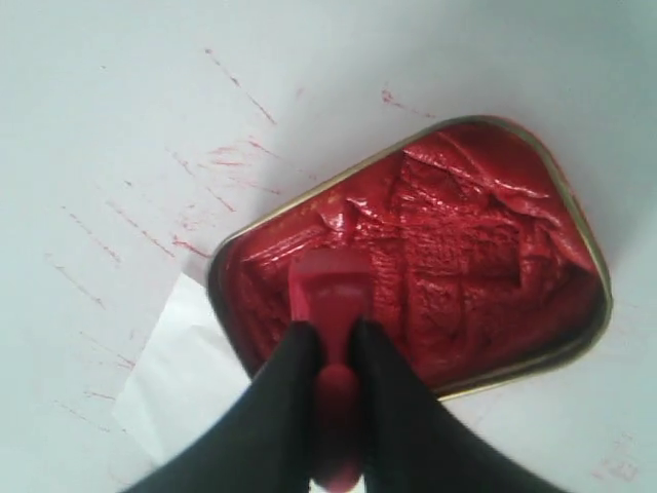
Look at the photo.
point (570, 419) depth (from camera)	18.0 centimeters
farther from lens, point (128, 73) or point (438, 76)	point (128, 73)
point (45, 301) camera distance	26.8 centimeters
